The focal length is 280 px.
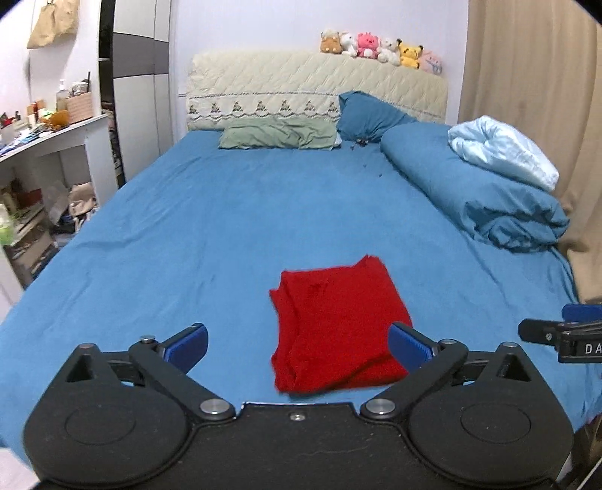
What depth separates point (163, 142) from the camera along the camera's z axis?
1.630 meters

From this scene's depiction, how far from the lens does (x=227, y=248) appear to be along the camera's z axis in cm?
64.1

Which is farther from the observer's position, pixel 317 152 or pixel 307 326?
pixel 317 152

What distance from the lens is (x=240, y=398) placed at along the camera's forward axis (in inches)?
14.06

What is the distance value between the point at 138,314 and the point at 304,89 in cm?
166.1

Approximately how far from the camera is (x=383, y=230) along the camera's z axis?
2.472ft

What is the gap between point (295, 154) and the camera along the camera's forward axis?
129.5cm

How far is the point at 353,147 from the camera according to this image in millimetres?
1457

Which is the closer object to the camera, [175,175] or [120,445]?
[120,445]

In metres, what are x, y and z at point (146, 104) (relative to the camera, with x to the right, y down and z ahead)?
(-0.918, -0.965, 1.316)

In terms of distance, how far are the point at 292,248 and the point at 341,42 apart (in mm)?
1623

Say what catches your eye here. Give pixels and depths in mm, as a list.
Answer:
- folded red garment [335, 324]: 443 mm
- bed [226, 225]: 725 mm

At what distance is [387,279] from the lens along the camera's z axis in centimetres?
52.6

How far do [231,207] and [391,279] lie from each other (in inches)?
20.36

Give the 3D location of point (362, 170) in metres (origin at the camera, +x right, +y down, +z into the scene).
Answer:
(0.283, -0.405, 1.151)

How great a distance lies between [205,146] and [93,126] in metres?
0.636

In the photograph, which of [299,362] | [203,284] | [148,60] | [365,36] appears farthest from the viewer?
[365,36]

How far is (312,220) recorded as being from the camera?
2.536ft
